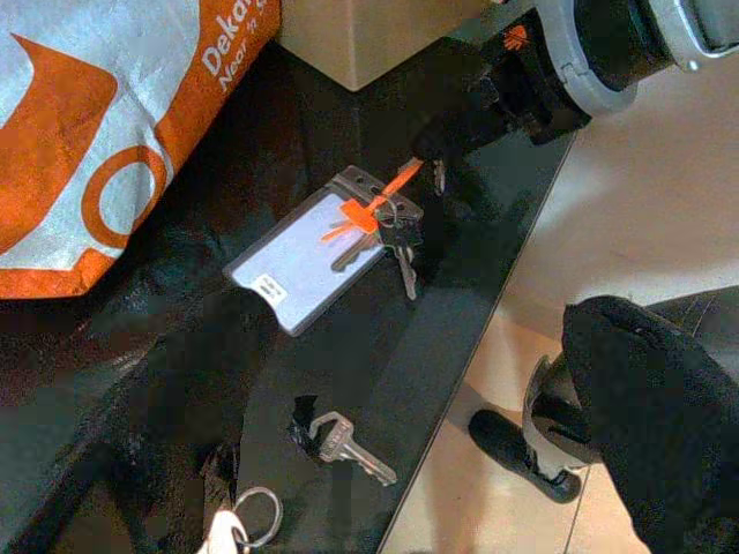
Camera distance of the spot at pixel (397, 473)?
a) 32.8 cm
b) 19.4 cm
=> b
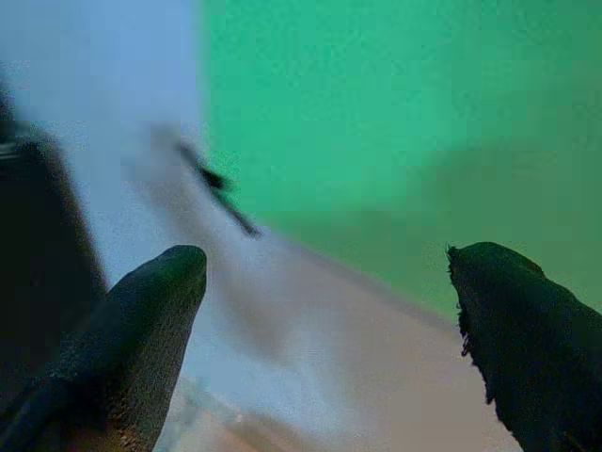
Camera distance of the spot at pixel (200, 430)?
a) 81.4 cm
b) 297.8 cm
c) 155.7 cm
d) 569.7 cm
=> a
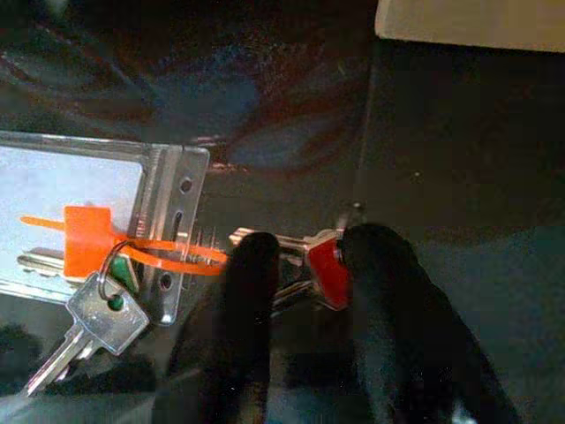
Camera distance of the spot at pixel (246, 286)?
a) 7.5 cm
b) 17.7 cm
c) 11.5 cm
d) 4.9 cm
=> a
